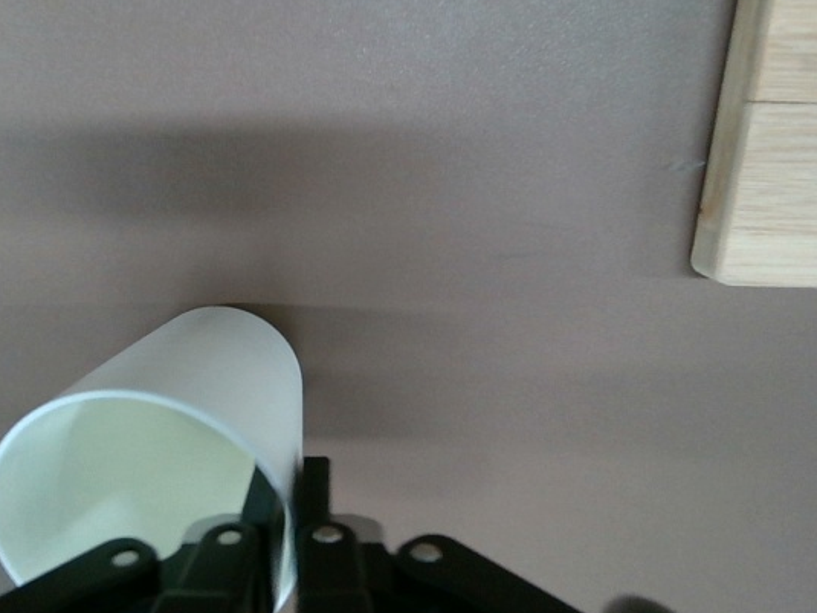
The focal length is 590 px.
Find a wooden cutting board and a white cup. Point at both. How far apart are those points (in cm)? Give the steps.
Wooden cutting board: pixel (758, 216), depth ≈ 18.1 cm
White cup: pixel (150, 448), depth ≈ 19.6 cm
Difference in the image plane ≈ 20.7 cm
Depth difference = 19.6 − 18.1 = 1.5 cm
Straight-line distance = √(difference in the image plane² + depth difference²) = √(20.7² + 1.5²) = 20.8 cm
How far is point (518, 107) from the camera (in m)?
0.186
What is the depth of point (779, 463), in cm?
21.8
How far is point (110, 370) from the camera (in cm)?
14.7
